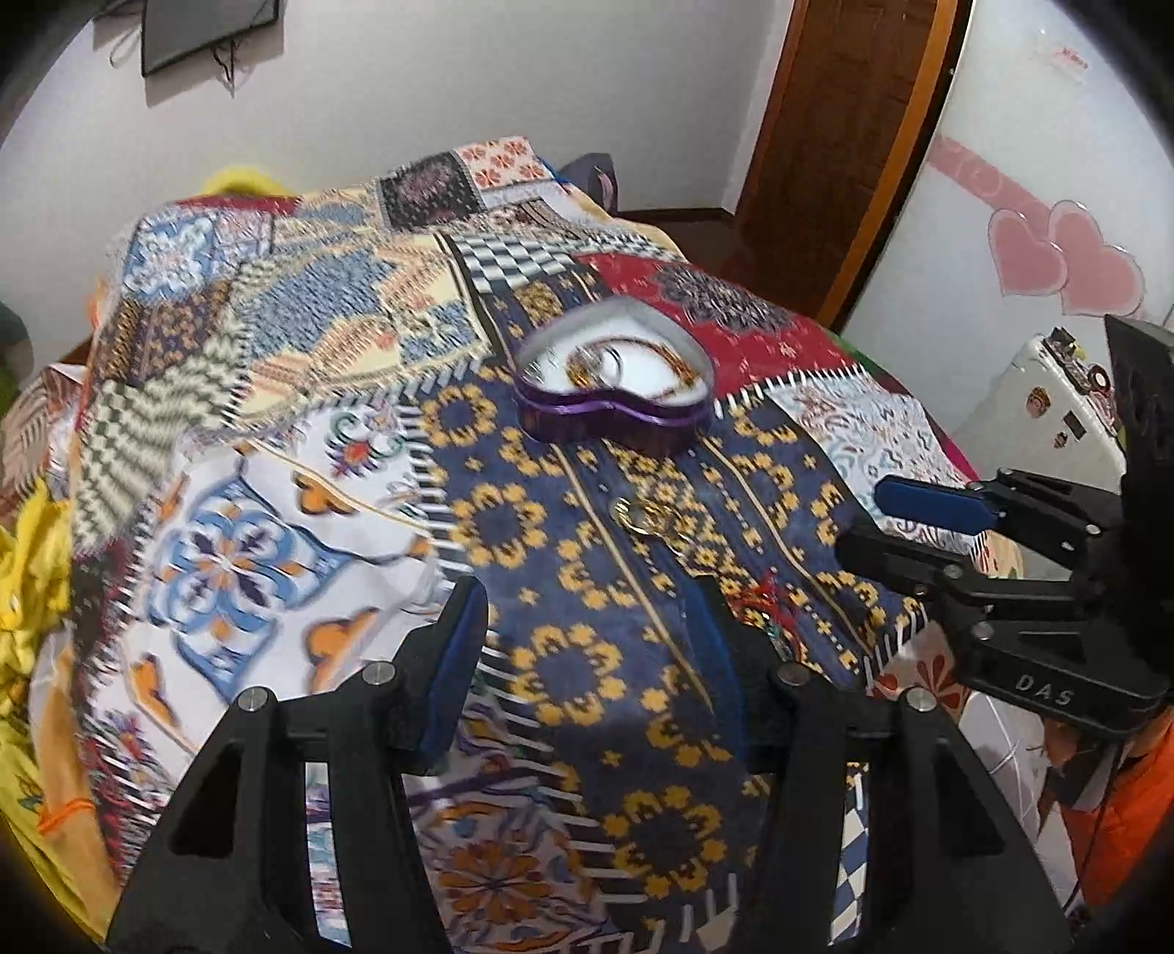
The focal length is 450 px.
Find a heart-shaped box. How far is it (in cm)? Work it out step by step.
Location: (613, 369)
Endpoints: (517, 360), (712, 385)
Span in the image = √((712 - 517)² + (385 - 360)²) = 197 px
Actual span ≈ 9.8 cm
Depth = focal length · actual span / span in the image = 450 · 9.8 / 197 = 22.4 cm
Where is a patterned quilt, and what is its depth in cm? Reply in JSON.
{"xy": [303, 445], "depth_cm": 20.4}
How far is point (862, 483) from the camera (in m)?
0.206
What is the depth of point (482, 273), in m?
0.311
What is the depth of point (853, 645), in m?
0.156
